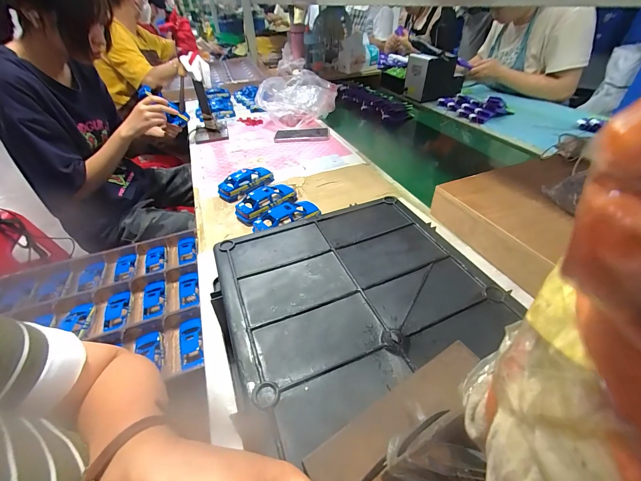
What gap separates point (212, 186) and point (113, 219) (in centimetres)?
46.7

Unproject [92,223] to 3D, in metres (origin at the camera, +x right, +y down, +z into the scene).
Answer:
(-0.716, -0.053, 0.879)

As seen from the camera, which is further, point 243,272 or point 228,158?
point 228,158

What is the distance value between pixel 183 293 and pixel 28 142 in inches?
21.46

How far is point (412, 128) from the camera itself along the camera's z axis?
1094mm

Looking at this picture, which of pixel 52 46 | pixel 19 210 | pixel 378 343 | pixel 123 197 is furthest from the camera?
pixel 19 210

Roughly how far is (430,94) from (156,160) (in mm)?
1446

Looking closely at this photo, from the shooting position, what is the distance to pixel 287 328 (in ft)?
0.886

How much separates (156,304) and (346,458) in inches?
25.55

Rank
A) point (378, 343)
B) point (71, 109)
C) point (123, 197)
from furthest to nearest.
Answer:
point (123, 197) → point (71, 109) → point (378, 343)

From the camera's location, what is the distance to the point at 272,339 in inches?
10.31

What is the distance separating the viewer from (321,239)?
1.187 ft

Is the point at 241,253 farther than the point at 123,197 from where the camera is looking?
No

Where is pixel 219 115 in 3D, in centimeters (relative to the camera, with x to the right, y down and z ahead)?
(-38.0, -46.9, 105.3)

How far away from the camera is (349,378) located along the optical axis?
234 mm

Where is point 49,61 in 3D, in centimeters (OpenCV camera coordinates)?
(-70.9, -46.9, 73.3)

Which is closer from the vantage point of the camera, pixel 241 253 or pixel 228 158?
pixel 241 253

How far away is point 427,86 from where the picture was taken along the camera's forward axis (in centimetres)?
115.0

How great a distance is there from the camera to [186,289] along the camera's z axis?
0.689 m

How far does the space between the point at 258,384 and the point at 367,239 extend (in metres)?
0.209

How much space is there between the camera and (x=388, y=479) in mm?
170

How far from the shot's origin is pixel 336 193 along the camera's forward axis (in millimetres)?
638

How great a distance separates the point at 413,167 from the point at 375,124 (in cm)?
50.0
